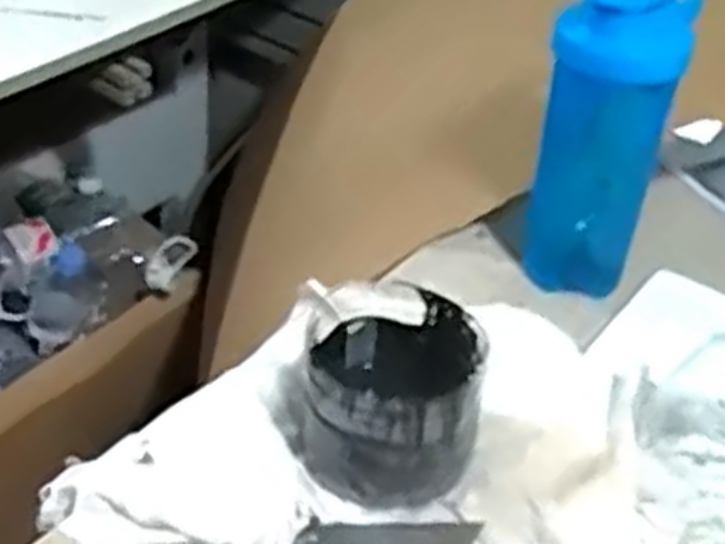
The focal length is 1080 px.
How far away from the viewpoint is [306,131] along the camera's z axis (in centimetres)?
116.9

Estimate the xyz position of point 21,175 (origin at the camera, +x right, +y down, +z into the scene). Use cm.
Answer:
(-52.9, -14.9, 163.4)

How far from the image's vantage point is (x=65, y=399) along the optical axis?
1.336 meters

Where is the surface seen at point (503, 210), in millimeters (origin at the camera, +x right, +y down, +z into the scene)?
(109, -48, 847)

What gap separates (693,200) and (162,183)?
113.2 centimetres

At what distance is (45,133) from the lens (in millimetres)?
1511

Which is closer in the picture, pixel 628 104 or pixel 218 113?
pixel 628 104

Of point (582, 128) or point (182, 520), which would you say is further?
point (582, 128)

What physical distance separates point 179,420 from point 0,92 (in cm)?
57.3

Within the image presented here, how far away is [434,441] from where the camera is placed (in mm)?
589

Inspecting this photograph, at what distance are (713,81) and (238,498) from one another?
764 mm

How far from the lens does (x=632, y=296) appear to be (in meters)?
0.802

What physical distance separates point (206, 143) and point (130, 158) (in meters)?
0.145

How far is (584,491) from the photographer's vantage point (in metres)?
0.628

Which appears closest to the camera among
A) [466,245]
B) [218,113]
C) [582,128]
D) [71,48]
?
[582,128]

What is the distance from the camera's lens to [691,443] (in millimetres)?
685

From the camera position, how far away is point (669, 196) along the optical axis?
973 mm

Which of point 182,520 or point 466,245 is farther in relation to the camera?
point 466,245

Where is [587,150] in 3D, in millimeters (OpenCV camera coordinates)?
(153, -83, 742)

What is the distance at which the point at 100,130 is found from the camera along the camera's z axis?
175.5 cm

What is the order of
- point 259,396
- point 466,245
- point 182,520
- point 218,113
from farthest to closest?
point 218,113, point 466,245, point 259,396, point 182,520

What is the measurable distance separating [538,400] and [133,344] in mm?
834

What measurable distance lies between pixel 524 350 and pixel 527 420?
7.0 centimetres
